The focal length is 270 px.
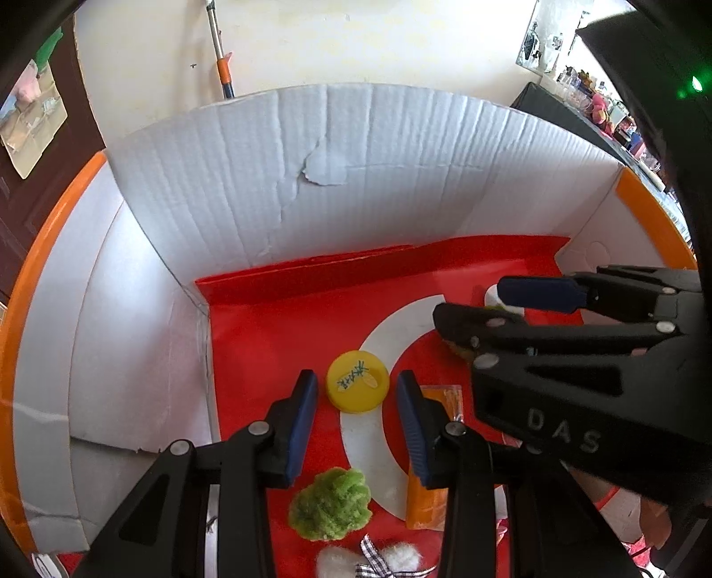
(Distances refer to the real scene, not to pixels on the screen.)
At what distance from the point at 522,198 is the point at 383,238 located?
8.8 centimetres

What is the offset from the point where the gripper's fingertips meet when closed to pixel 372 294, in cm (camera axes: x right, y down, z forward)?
(0.9, -4.3, 2.7)

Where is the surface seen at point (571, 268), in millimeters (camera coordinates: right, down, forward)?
(173, -32, 168)

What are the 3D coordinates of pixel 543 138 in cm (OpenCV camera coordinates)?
(9.4, -8.6, 9.3)

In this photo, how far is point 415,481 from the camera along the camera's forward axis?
0.107 metres

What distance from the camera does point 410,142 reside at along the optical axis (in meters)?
0.095

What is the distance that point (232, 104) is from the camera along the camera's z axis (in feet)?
0.209

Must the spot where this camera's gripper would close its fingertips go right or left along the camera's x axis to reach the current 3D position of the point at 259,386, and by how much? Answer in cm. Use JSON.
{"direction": "left", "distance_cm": 4.9}

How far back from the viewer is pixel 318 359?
13.9cm

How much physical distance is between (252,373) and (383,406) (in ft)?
0.227

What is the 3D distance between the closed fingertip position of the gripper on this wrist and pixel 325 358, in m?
0.021

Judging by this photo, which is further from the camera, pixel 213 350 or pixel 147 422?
pixel 213 350

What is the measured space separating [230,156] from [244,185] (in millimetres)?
14

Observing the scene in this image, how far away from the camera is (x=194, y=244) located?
0.343 ft

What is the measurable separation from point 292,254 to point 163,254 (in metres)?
0.065

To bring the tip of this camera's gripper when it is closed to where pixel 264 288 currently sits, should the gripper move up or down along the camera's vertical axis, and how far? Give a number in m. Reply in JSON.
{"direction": "up", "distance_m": 0.046}

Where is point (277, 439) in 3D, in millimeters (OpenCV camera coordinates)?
(-25, 41, 77)

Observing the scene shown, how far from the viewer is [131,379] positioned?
0.064 metres

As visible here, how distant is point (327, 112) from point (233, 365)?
126 mm

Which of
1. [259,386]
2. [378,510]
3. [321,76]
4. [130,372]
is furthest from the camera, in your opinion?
[321,76]

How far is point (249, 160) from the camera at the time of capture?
0.084 m

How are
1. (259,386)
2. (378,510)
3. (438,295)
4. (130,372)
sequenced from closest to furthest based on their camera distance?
(130,372) → (378,510) → (259,386) → (438,295)

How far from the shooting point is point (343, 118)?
0.266ft

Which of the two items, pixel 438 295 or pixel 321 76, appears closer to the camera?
pixel 438 295

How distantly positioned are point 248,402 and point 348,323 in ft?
0.225

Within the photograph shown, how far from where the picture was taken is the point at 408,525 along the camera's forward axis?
0.097m

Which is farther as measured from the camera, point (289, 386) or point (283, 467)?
point (289, 386)
